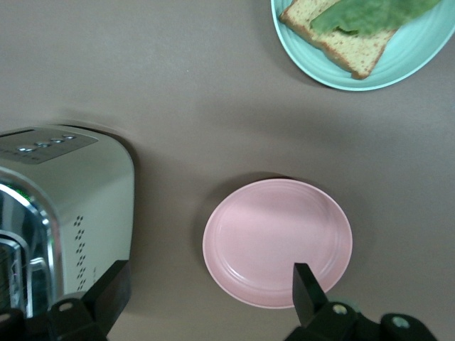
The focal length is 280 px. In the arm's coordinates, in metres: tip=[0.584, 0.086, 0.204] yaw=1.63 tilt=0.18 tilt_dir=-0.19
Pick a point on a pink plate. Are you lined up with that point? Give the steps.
Pink plate: pixel (274, 224)
Where the gripper would land: (228, 179)
Offset right in the picture ≈ 0.061 m
Offset up in the picture ≈ -0.064 m
Picture right, in the arm's axes = (cos(yaw), sin(yaw)) = (cos(1.63), sin(1.63)) = (-0.059, 0.998)
Picture up, in the arm's axes = (-sin(yaw), cos(yaw)) = (-0.998, -0.059)
Move = offset right * picture right + offset up * picture up = 0.061 * (-0.059, 0.998) + (-0.064) * (-0.998, -0.059) = (0.060, 0.065) m
New position = tip + move = (0.584, 0.086) + (0.060, 0.065) = (0.644, 0.151) m
Distance to move = sqrt(0.060^2 + 0.065^2) = 0.088 m
Lined up (within 0.02 m)? 0.088 >= 0.02, so no
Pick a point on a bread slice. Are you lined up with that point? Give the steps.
Bread slice: pixel (356, 53)
Where the gripper would land: (228, 179)
Offset right in the picture ≈ 0.141 m
Offset up in the picture ≈ 0.149 m
Picture right, in the arm's axes = (cos(yaw), sin(yaw)) = (cos(1.63), sin(1.63)) = (-0.059, 0.998)
Picture up, in the arm's axes = (-sin(yaw), cos(yaw)) = (-0.998, -0.059)
Move = offset right * picture right + offset up * picture up = 0.141 * (-0.059, 0.998) + 0.149 * (-0.998, -0.059) = (-0.157, 0.132) m
New position = tip + move = (0.584, 0.086) + (-0.157, 0.132) = (0.427, 0.218) m
Distance to move = sqrt((-0.157)^2 + 0.132^2) = 0.205 m
Lined up (within 0.02 m)? 0.205 >= 0.02, so no
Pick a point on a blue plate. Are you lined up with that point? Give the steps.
Blue plate: pixel (416, 42)
Where the gripper would land: (228, 179)
Offset right in the picture ≈ 0.211 m
Offset up in the picture ≈ 0.161 m
Picture right, in the arm's axes = (cos(yaw), sin(yaw)) = (cos(1.63), sin(1.63)) = (-0.059, 0.998)
Picture up, in the arm's axes = (-sin(yaw), cos(yaw)) = (-0.998, -0.059)
Move = offset right * picture right + offset up * picture up = 0.211 * (-0.059, 0.998) + 0.161 * (-0.998, -0.059) = (-0.173, 0.201) m
New position = tip + move = (0.584, 0.086) + (-0.173, 0.201) = (0.411, 0.287) m
Distance to move = sqrt((-0.173)^2 + 0.201^2) = 0.265 m
Lined up (within 0.02 m)? 0.265 >= 0.02, so no
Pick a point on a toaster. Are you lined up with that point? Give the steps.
Toaster: pixel (67, 177)
Where the gripper would land: (228, 179)
Offset right in the picture ≈ -0.129 m
Offset up in the picture ≈ 0.043 m
Picture right, in the arm's axes = (cos(yaw), sin(yaw)) = (cos(1.63), sin(1.63)) = (-0.059, 0.998)
Picture up, in the arm's axes = (-sin(yaw), cos(yaw)) = (-0.998, -0.059)
Move = offset right * picture right + offset up * picture up = -0.129 * (-0.059, 0.998) + 0.043 * (-0.998, -0.059) = (-0.035, -0.131) m
New position = tip + move = (0.584, 0.086) + (-0.035, -0.131) = (0.549, -0.045) m
Distance to move = sqrt((-0.035)^2 + (-0.131)^2) = 0.136 m
Lined up (within 0.02 m)? 0.136 >= 0.02, so no
